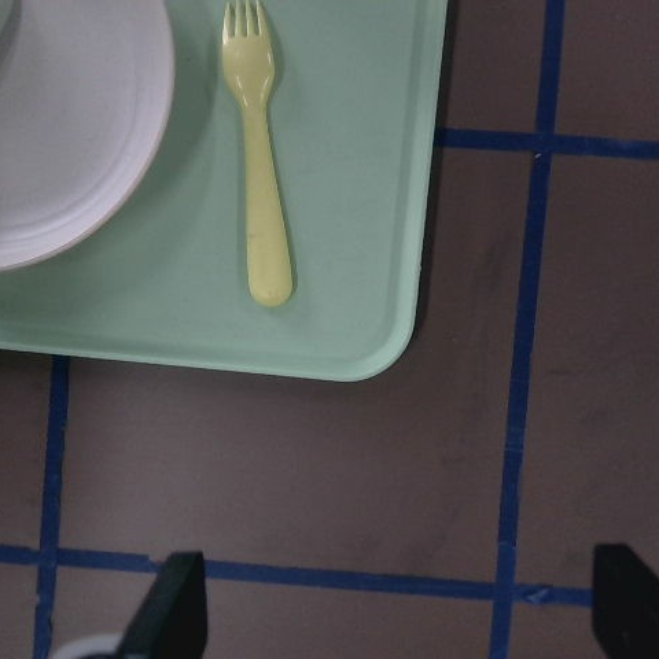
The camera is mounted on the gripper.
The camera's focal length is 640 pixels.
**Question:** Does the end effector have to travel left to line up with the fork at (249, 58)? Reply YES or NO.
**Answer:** YES.

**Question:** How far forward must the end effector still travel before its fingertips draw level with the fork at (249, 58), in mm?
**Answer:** 176

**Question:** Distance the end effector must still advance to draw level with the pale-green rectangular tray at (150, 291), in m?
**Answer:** 0.175

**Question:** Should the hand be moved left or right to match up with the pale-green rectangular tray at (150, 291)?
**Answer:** left

